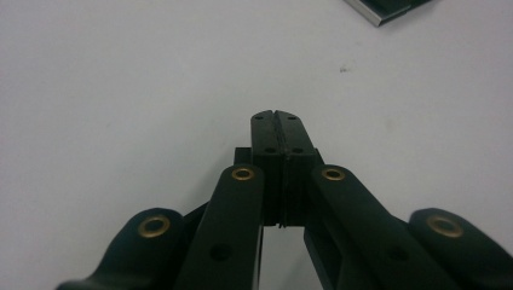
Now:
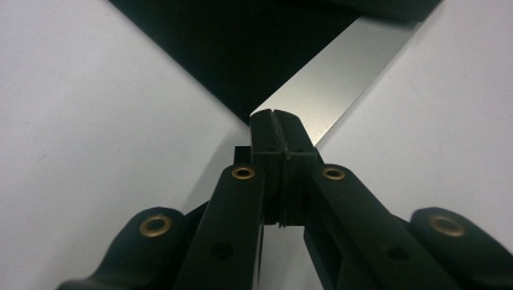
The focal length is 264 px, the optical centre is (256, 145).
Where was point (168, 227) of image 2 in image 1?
on the gripper
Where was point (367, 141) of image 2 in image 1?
[483, 160]
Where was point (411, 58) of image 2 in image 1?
out of view
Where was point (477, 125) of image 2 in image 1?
out of view
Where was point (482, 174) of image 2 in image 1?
out of view
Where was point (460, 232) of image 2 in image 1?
on the gripper
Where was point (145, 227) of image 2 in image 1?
on the gripper
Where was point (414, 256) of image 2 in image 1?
on the gripper
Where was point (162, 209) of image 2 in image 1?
on the gripper
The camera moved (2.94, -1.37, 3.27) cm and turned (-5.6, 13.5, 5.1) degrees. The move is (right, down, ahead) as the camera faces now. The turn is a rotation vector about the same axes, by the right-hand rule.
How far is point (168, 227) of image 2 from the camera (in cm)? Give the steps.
Match in image 1: it moves with the camera, so can't triangulate
Depth by eye ≈ 5.8 cm
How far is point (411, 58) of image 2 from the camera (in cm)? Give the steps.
Match in image 1: out of view, so can't triangulate
Depth by eye ≈ 14.9 cm
